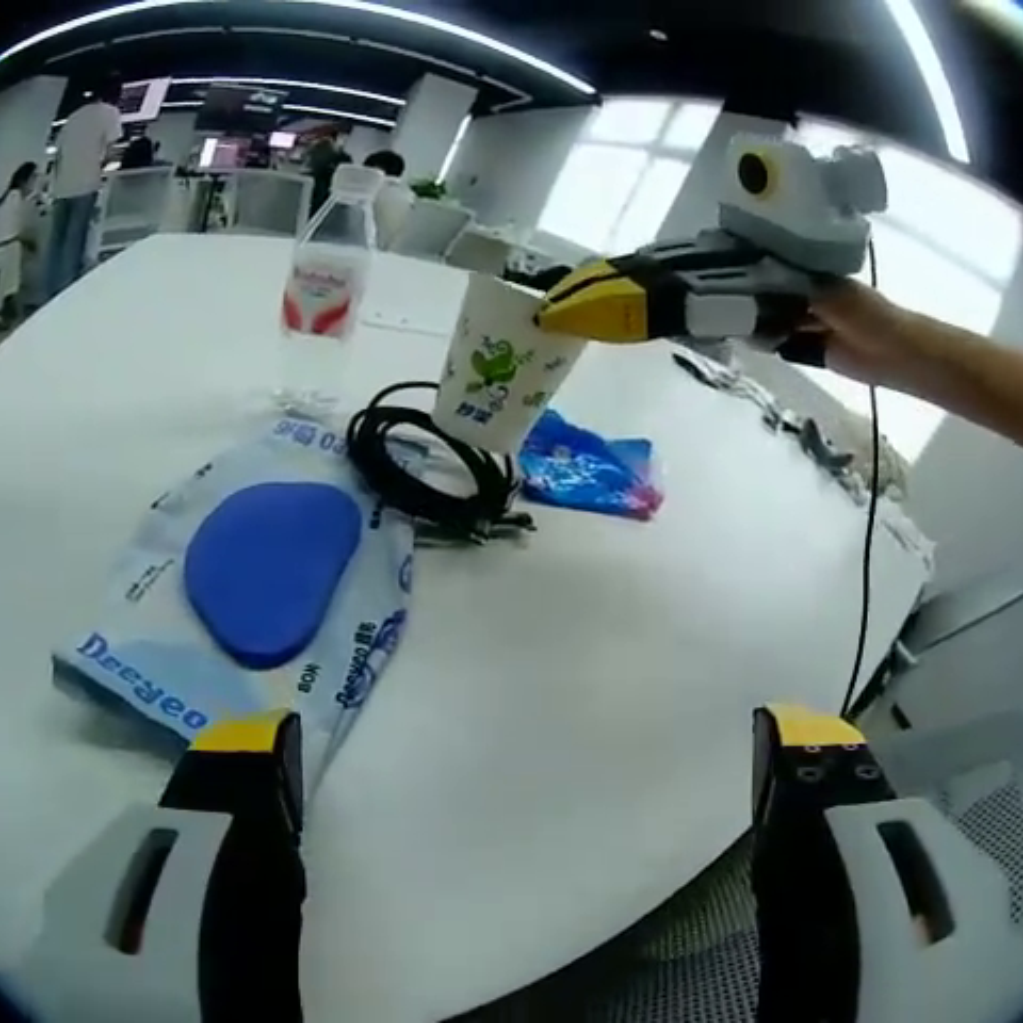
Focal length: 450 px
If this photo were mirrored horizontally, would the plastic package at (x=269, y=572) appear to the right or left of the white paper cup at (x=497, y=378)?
right
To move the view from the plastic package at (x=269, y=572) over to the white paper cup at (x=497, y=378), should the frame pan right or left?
right
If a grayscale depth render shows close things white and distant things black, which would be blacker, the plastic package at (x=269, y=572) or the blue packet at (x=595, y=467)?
the blue packet
